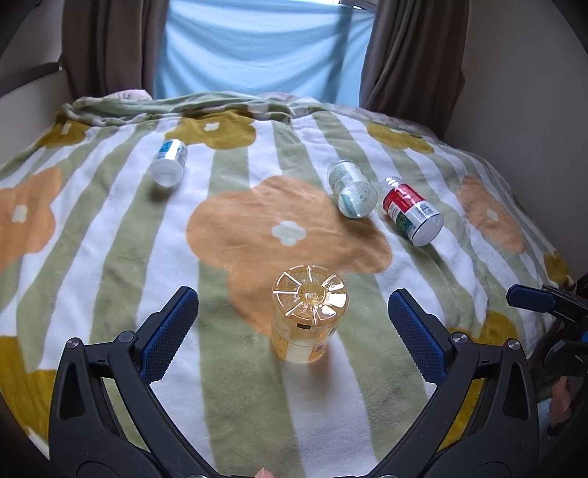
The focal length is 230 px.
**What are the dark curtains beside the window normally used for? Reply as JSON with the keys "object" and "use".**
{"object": "curtains", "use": "covering a window to block light and give privacy"}

**The amber cup seen at [307, 318] from the surface at [208, 176], distance? Report lengths in mm.**
Around 334 mm

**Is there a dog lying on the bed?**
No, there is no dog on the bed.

**What's the distance from my viewpoint to the amber cup seen at [307, 318]? Report lengths in mm.**
Around 146 mm

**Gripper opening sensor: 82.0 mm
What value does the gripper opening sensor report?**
82.0 mm

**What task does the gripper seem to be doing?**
Reaching to grasp an amber container

